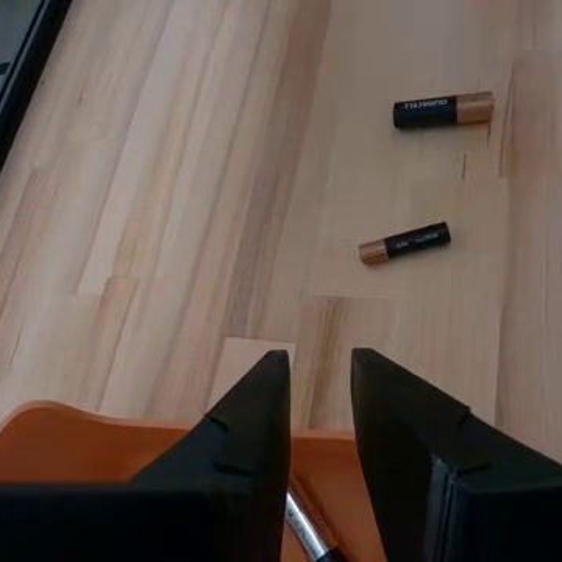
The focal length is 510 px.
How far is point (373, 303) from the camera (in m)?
0.245
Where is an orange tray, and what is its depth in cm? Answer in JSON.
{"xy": [56, 444], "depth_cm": 21.8}
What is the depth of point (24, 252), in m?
0.369
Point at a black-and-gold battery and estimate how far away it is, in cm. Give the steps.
Location: (448, 110)
Edge pixels: (393, 115), (494, 106)
Span in the image = √((494 − 393)² + (115 − 106)²) = 101 px
True span ≈ 4.9 cm
Distance from the camera = focal length × true span / span in the image = 510 × 4.9 / 101 = 24.7 cm
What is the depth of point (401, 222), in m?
0.254
